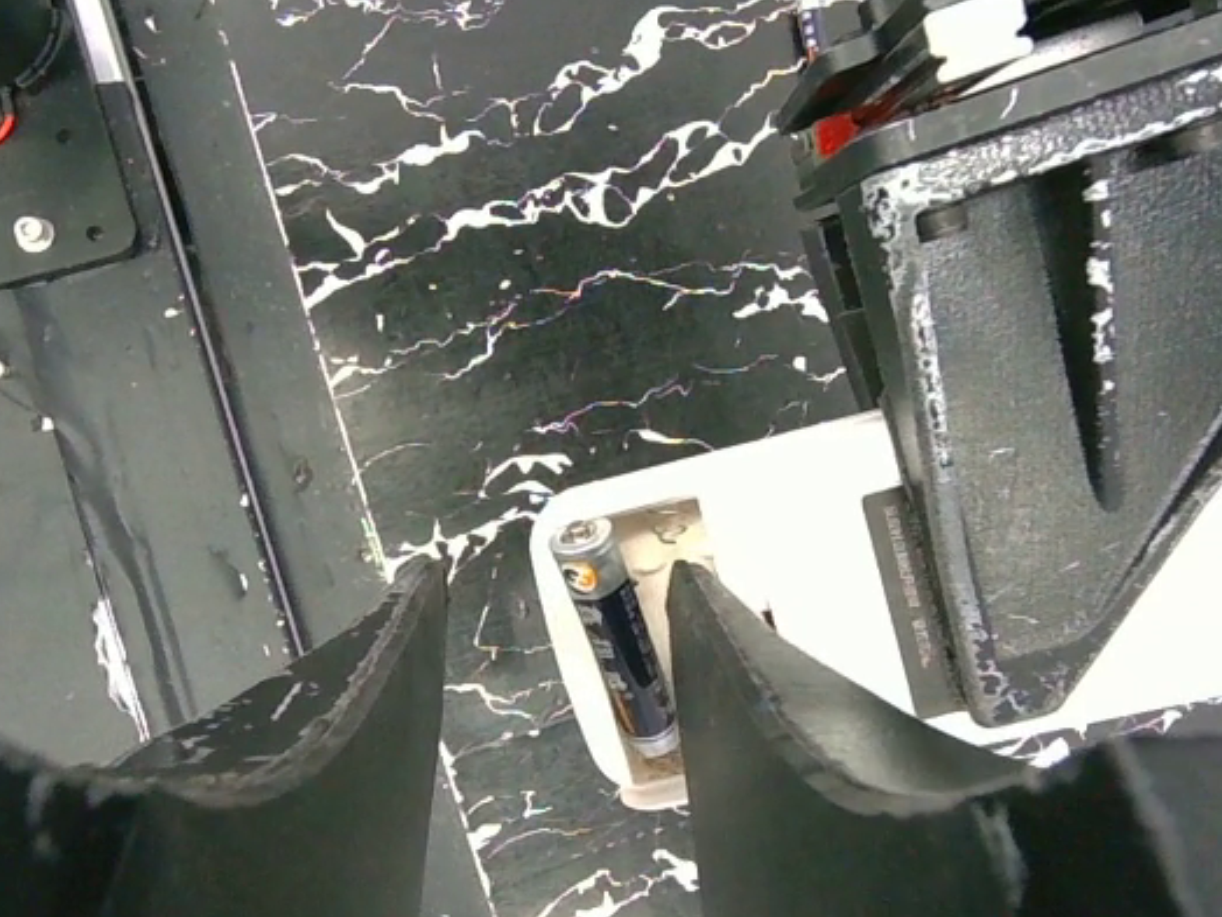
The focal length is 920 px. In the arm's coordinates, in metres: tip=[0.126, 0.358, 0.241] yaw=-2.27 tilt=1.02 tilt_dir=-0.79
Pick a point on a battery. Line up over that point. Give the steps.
Battery: at (602, 591)
Spot straight below the gripper: (562, 586)
Offset right in the picture ≈ 0.004 m
Offset up in the picture ≈ -0.002 m
Picture right, in the arm's axes = (cos(yaw), sin(yaw)) = (cos(-2.27), sin(-2.27)) = (-0.644, -0.765)
Picture up, in the arm's axes = (-sin(yaw), cos(yaw)) = (0.765, -0.644)
Move = offset right × picture right + offset up × picture up = 0.004 × (-0.644, -0.765) + (-0.002) × (0.765, -0.644) = (-0.004, -0.002) m
Goal = tip + move = (0.126, 0.358) + (-0.004, -0.002) = (0.122, 0.356) m
Distance to move = √((-0.004)² + (-0.002)²) = 0.004 m
Lined up to begin with (within 0.02 m)? 0.004 < 0.02, so yes
